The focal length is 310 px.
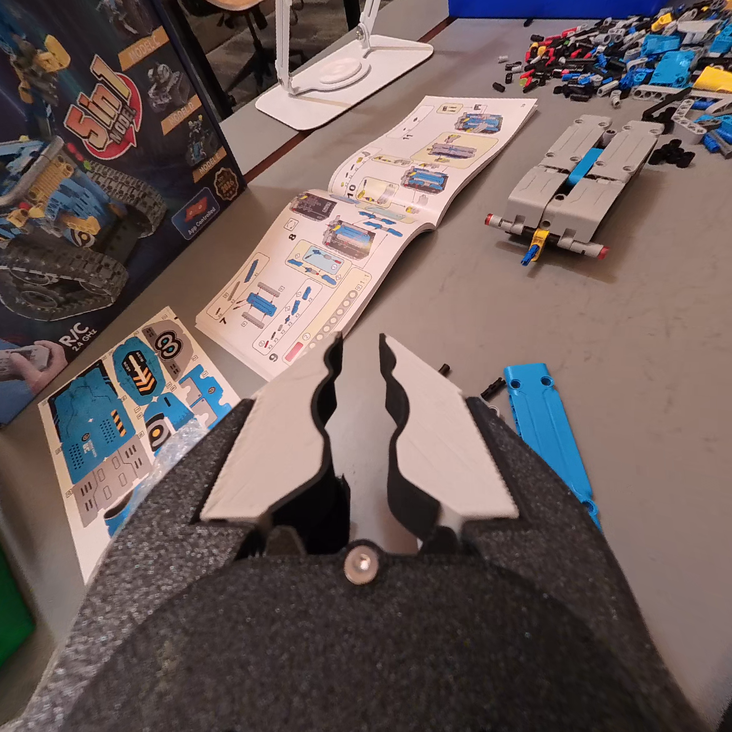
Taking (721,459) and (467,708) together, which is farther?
(721,459)

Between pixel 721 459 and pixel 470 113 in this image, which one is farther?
pixel 470 113

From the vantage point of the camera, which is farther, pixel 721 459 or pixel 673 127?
pixel 673 127

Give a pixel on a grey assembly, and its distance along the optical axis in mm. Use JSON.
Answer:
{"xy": [574, 186], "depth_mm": 203}

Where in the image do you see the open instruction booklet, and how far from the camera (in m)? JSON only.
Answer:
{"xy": [356, 237], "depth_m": 0.245}

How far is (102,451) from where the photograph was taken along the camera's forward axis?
22.2 centimetres

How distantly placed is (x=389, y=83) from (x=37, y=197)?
0.405m

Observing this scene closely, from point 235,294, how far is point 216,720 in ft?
0.875

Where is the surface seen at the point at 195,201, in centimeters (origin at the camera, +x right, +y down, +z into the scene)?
(-17.0, -16.5, 30.6)

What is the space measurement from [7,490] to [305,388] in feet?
0.932

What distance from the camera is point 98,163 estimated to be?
0.233 meters

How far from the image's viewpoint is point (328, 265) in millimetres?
245

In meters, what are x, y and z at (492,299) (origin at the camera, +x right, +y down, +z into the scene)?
(0.088, -0.046, 0.213)

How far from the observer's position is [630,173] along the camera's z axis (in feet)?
0.633

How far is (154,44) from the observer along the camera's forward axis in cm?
23.2

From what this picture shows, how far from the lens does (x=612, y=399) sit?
167mm

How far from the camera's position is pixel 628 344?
179 mm

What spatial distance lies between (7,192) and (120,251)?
73 mm

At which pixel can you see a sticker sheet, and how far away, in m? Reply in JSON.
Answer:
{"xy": [114, 416], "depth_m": 0.235}

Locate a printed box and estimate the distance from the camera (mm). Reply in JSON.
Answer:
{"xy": [79, 178], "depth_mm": 228}

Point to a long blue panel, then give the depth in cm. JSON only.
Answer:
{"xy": [548, 427], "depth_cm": 16.1}

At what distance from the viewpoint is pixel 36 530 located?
0.665 ft
